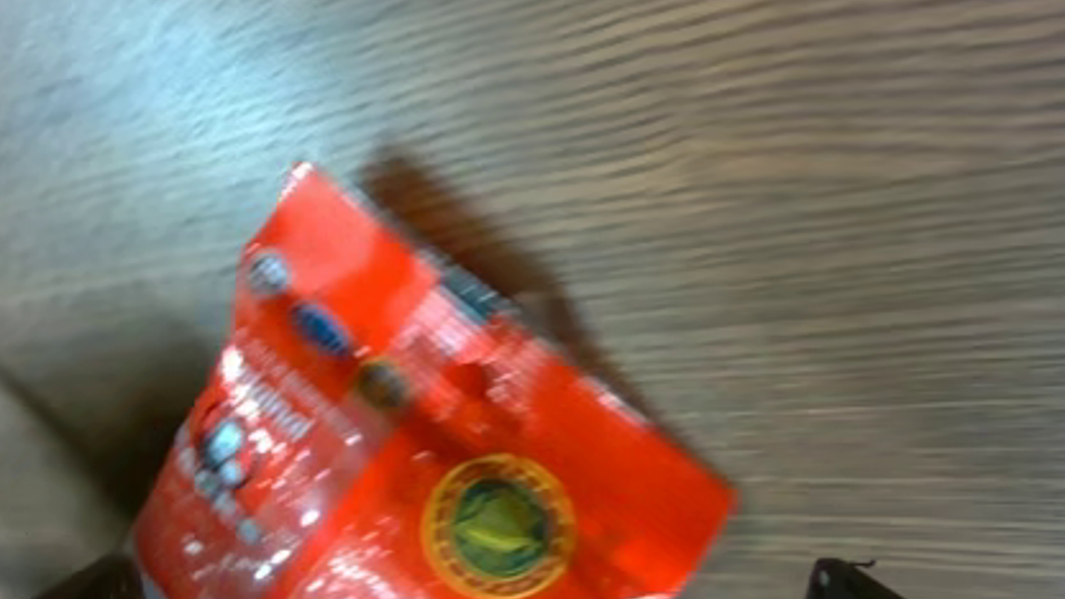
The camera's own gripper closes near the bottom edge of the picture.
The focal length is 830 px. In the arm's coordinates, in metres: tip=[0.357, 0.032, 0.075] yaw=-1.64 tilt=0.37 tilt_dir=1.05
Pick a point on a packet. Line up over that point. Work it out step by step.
Packet: at (421, 513)
Where the gripper would land: (610, 357)
Gap right in the image: about -0.032 m
Gap up in the image: about -0.028 m
Image right, in the arm's axes = (cos(yaw), sin(yaw)) = (cos(-1.64), sin(-1.64)) = (-0.069, -0.998)
Image up, in the arm's axes = (-sin(yaw), cos(yaw)) = (0.998, -0.069)
Move = gap right * image right + gap up * image up = -0.032 * (-0.069, -0.998) + (-0.028) * (0.998, -0.069) = (-0.026, 0.034) m
Goal = tip + move = (0.357, 0.032) + (-0.026, 0.034) = (0.331, 0.066) m
Length of the move = sqrt((-0.026)^2 + 0.034^2) = 0.043 m
Lined up before the move (within 0.02 m)? 0.043 >= 0.02, so no
